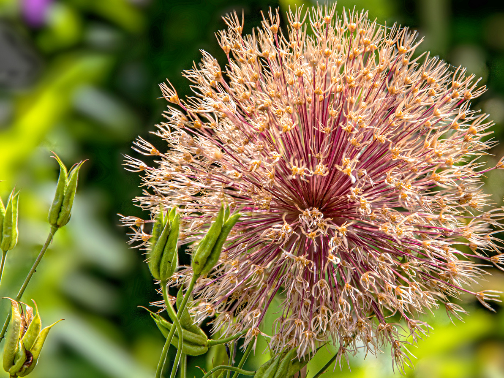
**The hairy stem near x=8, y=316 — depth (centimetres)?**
Around 19.3 cm.

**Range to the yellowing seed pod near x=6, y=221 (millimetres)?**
Looks like 192 mm.

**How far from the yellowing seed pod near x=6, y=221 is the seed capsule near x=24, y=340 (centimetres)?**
They're about 3.6 cm apart.

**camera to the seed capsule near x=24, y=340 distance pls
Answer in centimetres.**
Estimated at 18.1 cm.

